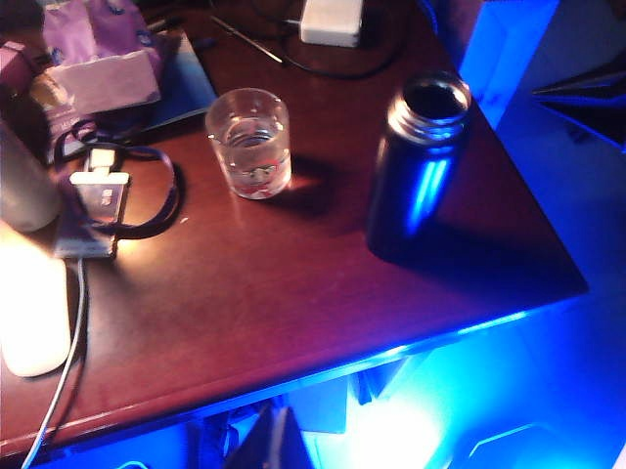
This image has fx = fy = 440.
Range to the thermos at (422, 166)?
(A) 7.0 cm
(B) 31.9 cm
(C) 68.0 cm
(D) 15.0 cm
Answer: (B) 31.9 cm
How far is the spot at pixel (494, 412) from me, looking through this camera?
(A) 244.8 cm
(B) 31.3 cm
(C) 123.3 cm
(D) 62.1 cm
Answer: (C) 123.3 cm
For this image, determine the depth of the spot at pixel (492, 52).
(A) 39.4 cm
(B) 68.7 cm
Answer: (B) 68.7 cm
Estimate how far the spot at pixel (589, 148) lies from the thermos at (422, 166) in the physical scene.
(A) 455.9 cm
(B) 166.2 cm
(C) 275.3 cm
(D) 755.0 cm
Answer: (B) 166.2 cm
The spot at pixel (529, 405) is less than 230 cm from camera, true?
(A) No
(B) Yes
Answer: (B) Yes
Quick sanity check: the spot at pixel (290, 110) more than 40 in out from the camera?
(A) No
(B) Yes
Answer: (A) No
